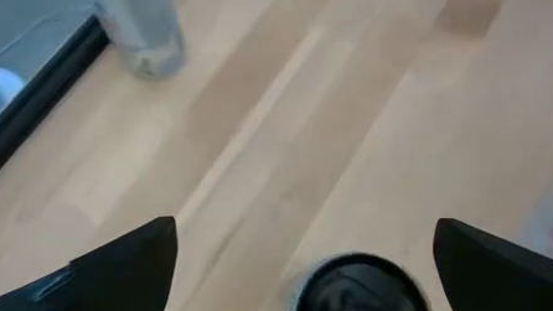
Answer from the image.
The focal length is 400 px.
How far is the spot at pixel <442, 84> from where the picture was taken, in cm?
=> ~38.0 centimeters
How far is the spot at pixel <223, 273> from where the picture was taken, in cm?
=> ~31.1 centimeters
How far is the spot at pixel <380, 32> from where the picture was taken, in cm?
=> ~39.6 centimeters
